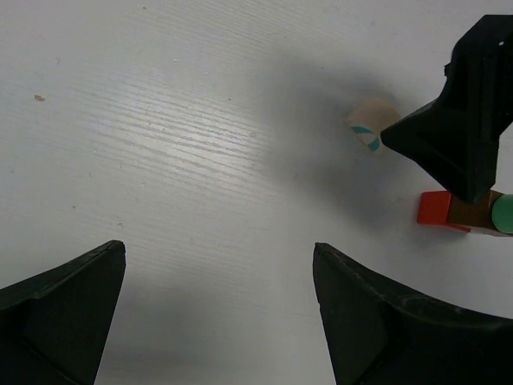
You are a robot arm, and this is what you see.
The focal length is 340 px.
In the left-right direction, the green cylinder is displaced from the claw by 8.1in right.
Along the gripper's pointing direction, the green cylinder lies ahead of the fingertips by 3.1in.
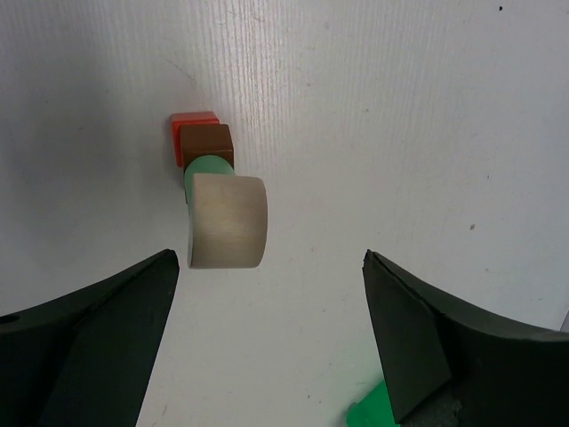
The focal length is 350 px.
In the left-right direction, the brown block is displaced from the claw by 1.7in left.
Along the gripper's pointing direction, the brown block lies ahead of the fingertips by 3.3in.
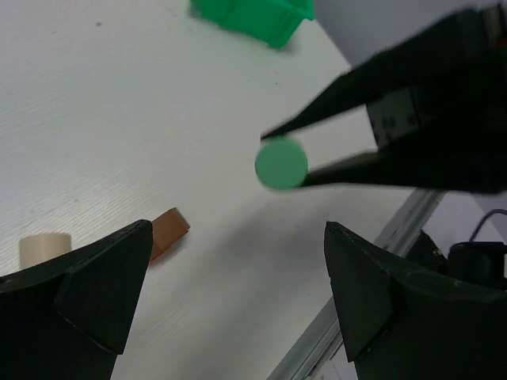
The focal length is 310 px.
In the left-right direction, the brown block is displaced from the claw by 2.8in left.
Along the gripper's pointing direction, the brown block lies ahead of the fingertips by 3.5in.
